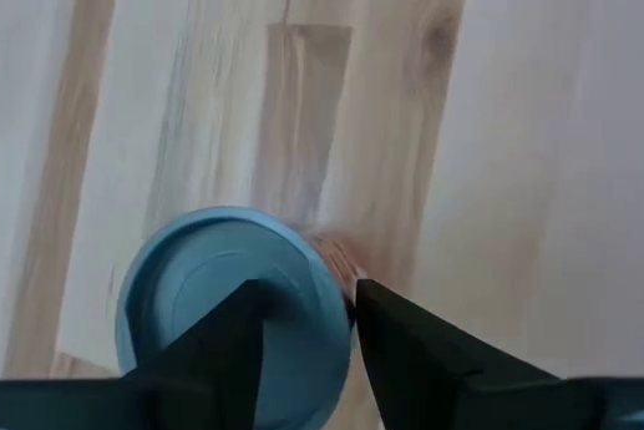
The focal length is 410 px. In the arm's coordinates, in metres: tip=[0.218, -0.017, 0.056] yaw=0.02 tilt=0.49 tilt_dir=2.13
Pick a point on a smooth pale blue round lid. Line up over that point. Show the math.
Smooth pale blue round lid: pixel (227, 244)
Spot straight below the gripper: (308, 298)
Gap right in the picture: about -0.021 m
Gap up in the picture: about 0.014 m
Picture right, in the arm's axes = (cos(yaw), sin(yaw)) = (cos(0.02), sin(0.02)) = (1.000, 0.020)
Picture up, in the arm's axes = (-sin(yaw), cos(yaw)) = (-0.020, 1.000)
Move = gap right * picture right + gap up * picture up = -0.021 * (1.000, 0.020) + 0.014 * (-0.020, 1.000) = (-0.021, 0.014) m
New position = tip + move = (0.218, -0.017) + (-0.021, 0.014) = (0.197, -0.003) m
Length of the move = sqrt((-0.021)^2 + 0.014^2) = 0.025 m
Lined up already (within 0.02 m)? 0.025 >= 0.02, so no
